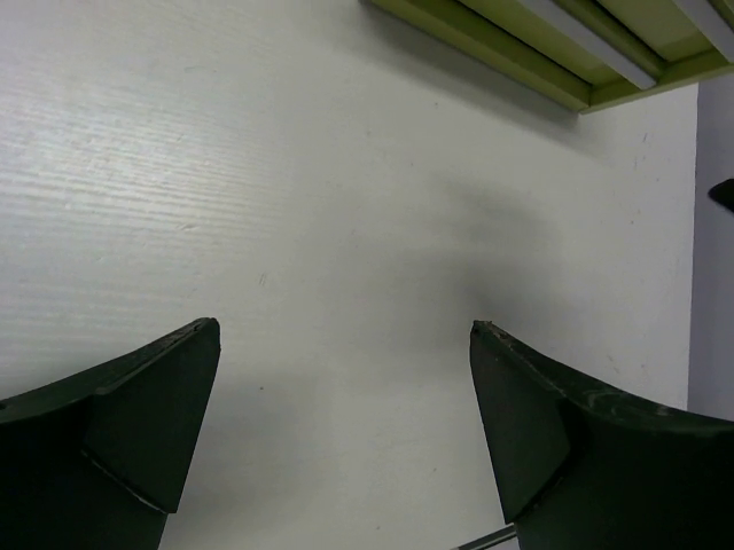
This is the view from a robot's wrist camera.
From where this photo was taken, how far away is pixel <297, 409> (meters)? 0.270 meters from the camera.
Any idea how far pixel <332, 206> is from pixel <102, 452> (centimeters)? Looks like 21.5 centimeters.
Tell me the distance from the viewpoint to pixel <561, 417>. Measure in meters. It's roughly 0.082 meters from the lens.
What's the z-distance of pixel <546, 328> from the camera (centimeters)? It's about 42.0 centimeters away.
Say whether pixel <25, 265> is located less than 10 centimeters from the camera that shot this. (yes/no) No
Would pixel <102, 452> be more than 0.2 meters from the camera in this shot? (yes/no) No
